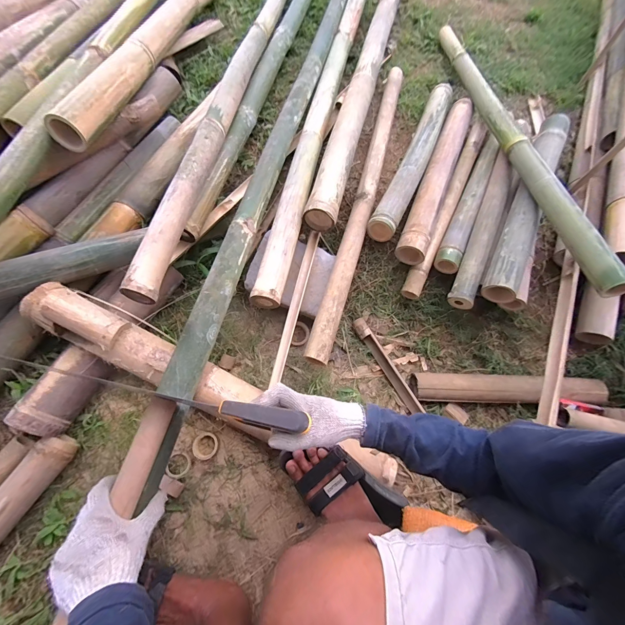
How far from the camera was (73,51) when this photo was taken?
739 millimetres

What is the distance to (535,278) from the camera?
0.777 metres

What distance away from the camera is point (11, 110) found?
60.7cm

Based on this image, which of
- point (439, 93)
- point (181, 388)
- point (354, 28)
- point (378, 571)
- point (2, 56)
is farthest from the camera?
point (354, 28)

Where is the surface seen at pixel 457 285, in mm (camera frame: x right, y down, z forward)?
(337, -64, 681)

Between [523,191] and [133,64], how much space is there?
1.029 m

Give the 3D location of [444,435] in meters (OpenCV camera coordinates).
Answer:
(0.191, 0.178, 0.425)

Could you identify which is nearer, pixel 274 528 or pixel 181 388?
pixel 181 388

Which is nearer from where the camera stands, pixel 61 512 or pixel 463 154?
pixel 61 512

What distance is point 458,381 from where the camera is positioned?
706mm

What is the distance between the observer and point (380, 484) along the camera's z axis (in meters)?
0.570

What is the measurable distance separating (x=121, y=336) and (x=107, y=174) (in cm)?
48.9

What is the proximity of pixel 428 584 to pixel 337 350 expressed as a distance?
56.7 cm

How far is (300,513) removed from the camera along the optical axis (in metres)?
0.632

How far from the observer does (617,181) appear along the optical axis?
0.728 m

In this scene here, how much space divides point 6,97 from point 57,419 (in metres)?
0.688

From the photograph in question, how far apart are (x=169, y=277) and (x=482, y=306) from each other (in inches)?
31.93

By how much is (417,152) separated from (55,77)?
89.1cm

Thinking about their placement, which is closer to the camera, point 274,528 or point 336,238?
point 274,528

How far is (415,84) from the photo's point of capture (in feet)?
3.417

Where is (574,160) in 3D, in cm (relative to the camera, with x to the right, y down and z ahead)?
(81.7, -47.4, 91.2)

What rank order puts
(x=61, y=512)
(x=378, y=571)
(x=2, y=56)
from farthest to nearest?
(x=2, y=56)
(x=61, y=512)
(x=378, y=571)

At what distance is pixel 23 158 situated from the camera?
58.2 centimetres
